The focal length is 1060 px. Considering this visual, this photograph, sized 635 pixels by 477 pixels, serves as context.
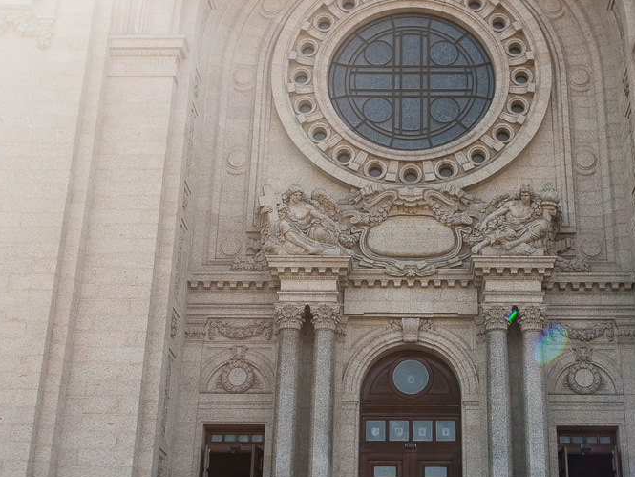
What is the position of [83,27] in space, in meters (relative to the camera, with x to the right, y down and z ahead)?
(-4.30, -3.90, 20.15)

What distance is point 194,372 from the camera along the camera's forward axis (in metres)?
20.1

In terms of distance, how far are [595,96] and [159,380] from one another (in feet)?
35.3

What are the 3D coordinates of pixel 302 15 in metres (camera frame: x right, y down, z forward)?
(-0.31, -4.85, 23.39)

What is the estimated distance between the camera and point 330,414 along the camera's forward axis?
1942cm

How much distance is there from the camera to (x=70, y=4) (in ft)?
67.0

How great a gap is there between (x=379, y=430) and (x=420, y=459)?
3.09ft

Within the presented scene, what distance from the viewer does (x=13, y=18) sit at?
2032 centimetres

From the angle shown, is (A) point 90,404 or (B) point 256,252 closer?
(A) point 90,404

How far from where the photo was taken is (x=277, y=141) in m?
22.3

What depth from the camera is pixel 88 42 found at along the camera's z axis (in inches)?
788

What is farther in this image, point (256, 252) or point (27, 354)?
point (256, 252)

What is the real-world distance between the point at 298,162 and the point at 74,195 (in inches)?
196

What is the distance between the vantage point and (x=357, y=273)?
2026 cm

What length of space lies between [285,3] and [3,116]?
23.2ft

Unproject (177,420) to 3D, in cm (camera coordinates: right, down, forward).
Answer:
(-254, 331, 1960)

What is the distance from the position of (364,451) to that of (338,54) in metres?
8.71

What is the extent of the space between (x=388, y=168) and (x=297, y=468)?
6437mm

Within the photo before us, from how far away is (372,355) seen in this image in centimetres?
2011

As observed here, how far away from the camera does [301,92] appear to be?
22.7 m
